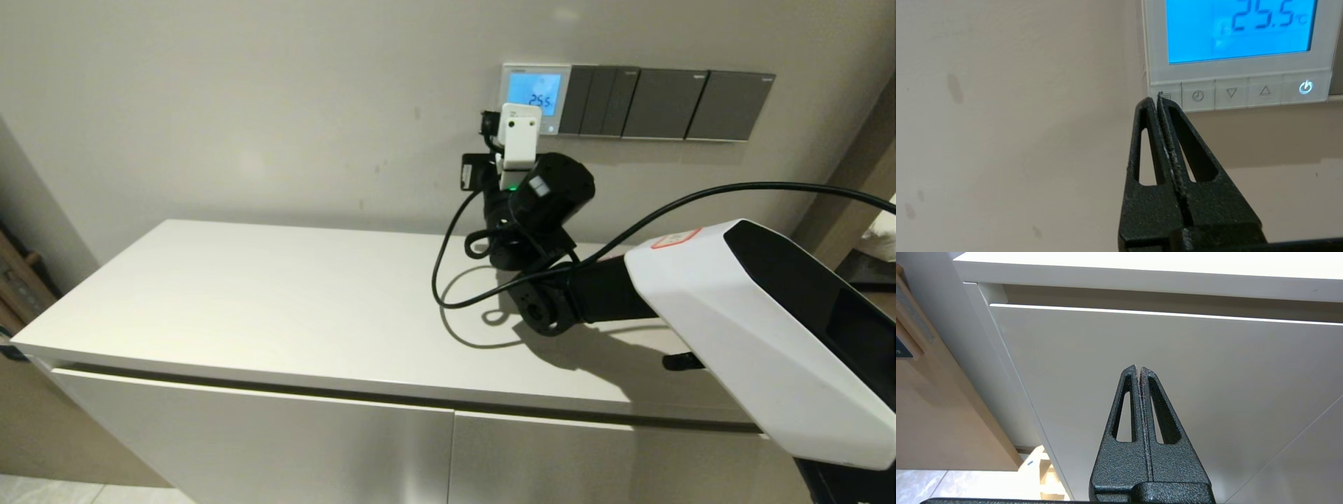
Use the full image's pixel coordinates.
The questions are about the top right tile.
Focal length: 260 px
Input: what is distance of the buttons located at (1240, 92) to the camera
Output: ~11.9cm.
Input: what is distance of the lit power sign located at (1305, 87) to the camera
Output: ~11.5cm.
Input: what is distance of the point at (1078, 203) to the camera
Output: ~16.4cm.
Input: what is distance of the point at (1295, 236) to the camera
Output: ~16.4cm.
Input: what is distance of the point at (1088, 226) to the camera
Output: ~17.0cm.
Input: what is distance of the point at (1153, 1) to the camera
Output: ~10.8cm.
